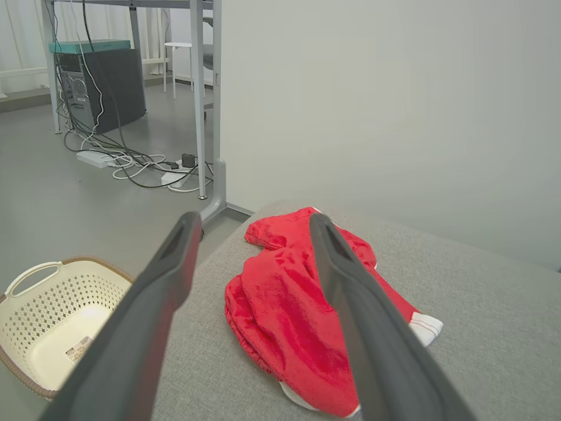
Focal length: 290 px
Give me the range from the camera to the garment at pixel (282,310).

27.0 centimetres

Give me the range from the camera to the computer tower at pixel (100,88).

147.1 centimetres

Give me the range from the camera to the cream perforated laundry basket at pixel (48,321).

60.9 centimetres

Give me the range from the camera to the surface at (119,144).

152.4 centimetres

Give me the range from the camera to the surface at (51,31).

119.3 centimetres

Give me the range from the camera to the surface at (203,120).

93.8 centimetres

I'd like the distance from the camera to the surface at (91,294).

65.3 centimetres

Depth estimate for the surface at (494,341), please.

30.9 centimetres

